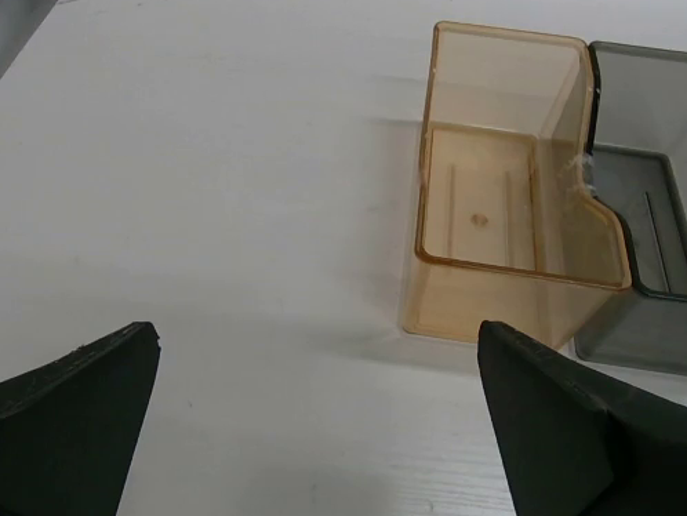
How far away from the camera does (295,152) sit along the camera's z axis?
31.8 cm

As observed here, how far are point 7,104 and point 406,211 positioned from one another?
0.836 feet

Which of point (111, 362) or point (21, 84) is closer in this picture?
point (111, 362)

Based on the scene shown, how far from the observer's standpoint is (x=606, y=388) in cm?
9.4

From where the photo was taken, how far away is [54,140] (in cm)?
31.5

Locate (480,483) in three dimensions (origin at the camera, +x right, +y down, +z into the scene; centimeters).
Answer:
(5.5, 9.0, 21.4)

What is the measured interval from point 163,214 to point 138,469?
0.13 m

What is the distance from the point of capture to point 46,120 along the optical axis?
0.33 metres

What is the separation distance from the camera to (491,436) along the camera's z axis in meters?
0.23

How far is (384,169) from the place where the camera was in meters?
0.31

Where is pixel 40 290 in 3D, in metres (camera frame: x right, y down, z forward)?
(-0.146, 0.016, 0.255)

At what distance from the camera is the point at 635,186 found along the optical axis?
315mm

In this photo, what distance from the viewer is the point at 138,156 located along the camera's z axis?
1.019ft

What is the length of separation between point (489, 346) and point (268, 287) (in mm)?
141

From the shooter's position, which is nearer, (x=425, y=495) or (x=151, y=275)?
(x=425, y=495)

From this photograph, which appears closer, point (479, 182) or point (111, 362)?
point (111, 362)

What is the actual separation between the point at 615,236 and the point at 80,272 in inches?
9.50

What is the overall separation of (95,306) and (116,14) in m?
0.25

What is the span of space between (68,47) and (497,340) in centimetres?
36.5

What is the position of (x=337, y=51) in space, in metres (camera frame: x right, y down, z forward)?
(-0.004, -0.143, 0.378)

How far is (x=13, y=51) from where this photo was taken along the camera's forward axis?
14.44 inches

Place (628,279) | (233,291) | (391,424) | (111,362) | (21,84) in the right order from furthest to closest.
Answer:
(21,84) → (233,291) → (391,424) → (628,279) → (111,362)

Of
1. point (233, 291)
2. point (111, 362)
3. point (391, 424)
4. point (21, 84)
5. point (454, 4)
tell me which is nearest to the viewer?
point (111, 362)
